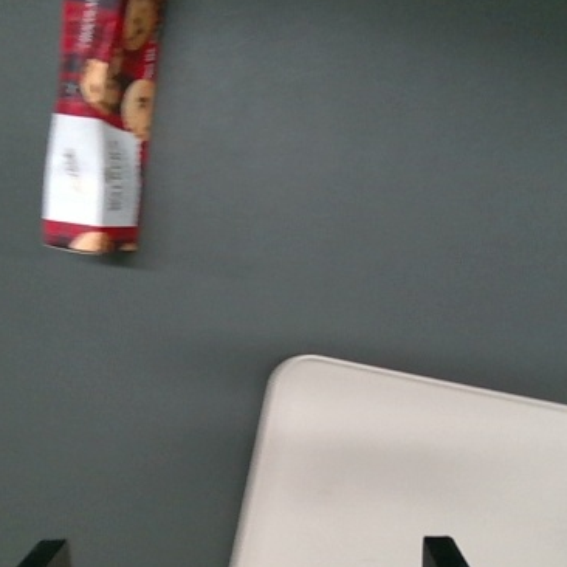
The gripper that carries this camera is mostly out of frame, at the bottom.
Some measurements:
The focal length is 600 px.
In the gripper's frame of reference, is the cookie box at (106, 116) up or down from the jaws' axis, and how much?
17.5 cm up
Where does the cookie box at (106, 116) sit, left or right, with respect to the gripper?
left
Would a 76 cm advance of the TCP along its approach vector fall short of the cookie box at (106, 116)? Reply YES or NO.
NO
